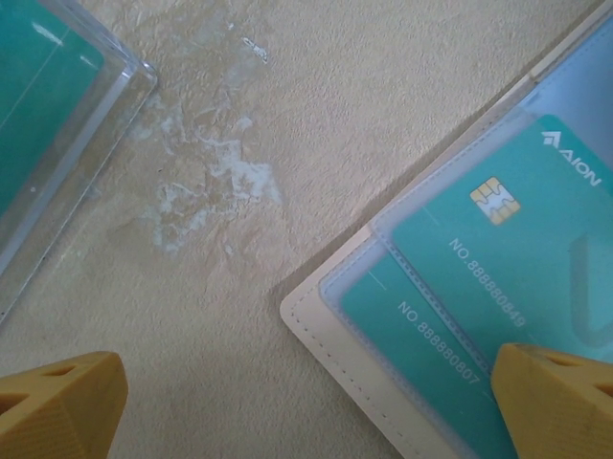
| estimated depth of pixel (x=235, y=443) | 10 centimeters |
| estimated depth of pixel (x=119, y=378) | 9 centimeters |
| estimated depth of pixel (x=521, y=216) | 10 centimeters |
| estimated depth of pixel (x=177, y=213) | 11 centimeters |
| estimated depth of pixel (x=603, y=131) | 10 centimeters |
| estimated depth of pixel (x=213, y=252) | 11 centimeters |
